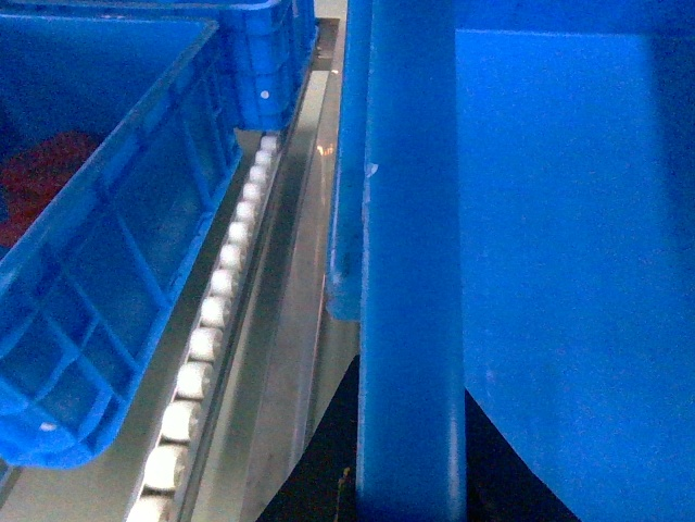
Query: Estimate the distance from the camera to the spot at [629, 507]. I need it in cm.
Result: approximately 19.9 cm
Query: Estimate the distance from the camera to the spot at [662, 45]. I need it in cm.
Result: approximately 28.3 cm
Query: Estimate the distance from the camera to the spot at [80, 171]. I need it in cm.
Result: approximately 28.2 cm
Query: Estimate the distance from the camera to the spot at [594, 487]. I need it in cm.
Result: approximately 20.2 cm
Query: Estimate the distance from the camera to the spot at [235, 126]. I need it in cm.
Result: approximately 60.4 cm
